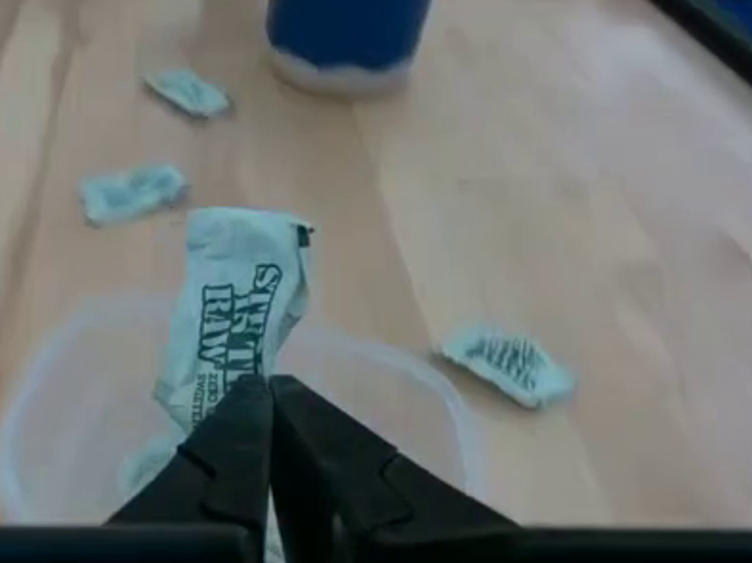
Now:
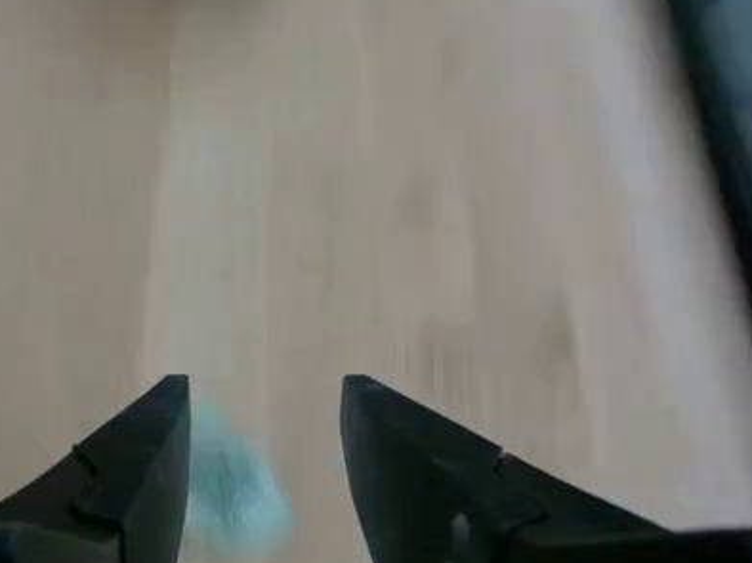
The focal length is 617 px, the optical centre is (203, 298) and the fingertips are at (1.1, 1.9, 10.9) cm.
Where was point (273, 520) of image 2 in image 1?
[565, 386]
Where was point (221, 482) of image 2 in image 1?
[515, 363]
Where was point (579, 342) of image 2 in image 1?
out of view
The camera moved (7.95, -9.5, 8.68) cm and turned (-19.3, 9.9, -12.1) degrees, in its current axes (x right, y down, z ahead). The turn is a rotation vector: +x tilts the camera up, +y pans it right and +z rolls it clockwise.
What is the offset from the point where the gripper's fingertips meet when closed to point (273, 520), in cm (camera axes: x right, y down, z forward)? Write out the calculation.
In image 1: (565, 386)
Lens distortion: small
With the camera's turn undone = (565, 386) rotated by (19.3, -9.9, 12.1) degrees = (429, 236)
Parallax in y = 236 - 520 = -284 px
Pixels from centre = 236 - 298 = -62 px
Depth = (focal length · move down - pixels from centre · move ahead) / parallax = (617 · (-9.5) - (-62) · 8.68) / (-284) = (-5861.5 - (-538.16)) / (-284) = -5323.34 / (-284) = 18.7 cm
Right of the camera = (x - centre x) · depth / focal length = (273 - 203) · 18.7 / 617 = 2.1 cm
Down from the camera = (y - centre y) · depth / focal length = (520 - 298) · 18.7 / 617 = 6.7 cm
From the fingertips = (right, down, depth) - fingertips = (2.1, 6.7, 18.7) - (1.1, 1.9, 10.9) = (1.0, 4.8, 7.8) cm
Would closing now pinch that exact spot? no
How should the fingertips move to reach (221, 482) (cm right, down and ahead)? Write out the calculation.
In image 1: (515, 363)
Lens distortion: small
With the camera's turn undone = (515, 363) rotated by (19.3, -9.9, 12.1) degrees = (394, 206)
Parallax in y = 206 - 482 = -276 px
Pixels from centre = 206 - 298 = -92 px
Depth = (focal length · move down - pixels from centre · move ahead) / parallax = (617 · (-9.5) - (-92) · 8.68) / (-276) = (-5861.5 - (-798.56)) / (-276) = -5062.94 / (-276) = 18.3 cm
Right of the camera = (x - centre x) · depth / focal length = (221 - 203) · 18.3 / 617 = 0.5 cm
Down from the camera = (y - centre y) · depth / focal length = (482 - 298) · 18.3 / 617 = 5.5 cm
From the fingertips = (right, down, depth) - fingertips = (0.5, 5.5, 18.3) - (1.1, 1.9, 10.9) = (-0.6, 3.6, 7.4) cm
Would closing now pinch that exact spot? no
